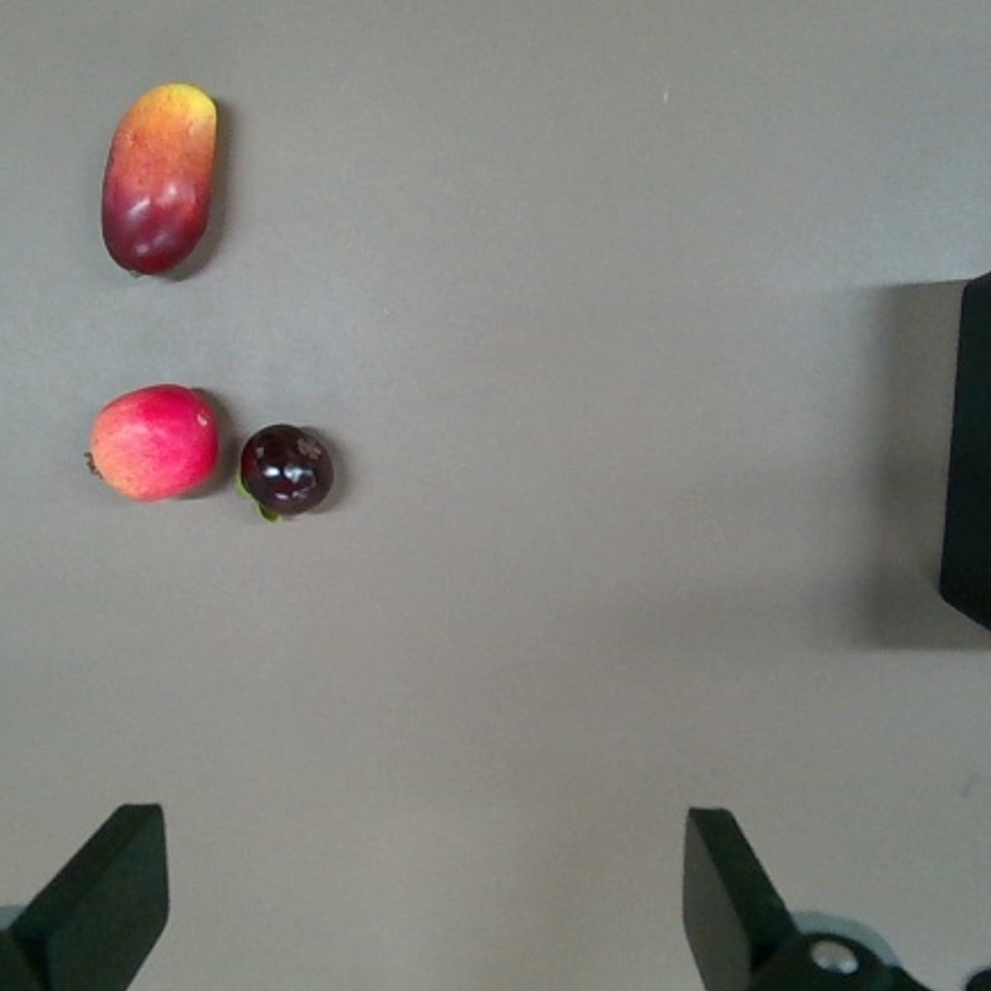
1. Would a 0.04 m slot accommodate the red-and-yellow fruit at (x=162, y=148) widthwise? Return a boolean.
false
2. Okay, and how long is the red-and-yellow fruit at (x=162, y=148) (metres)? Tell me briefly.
Taking its longest dimension, the red-and-yellow fruit at (x=162, y=148) measures about 0.116 m.
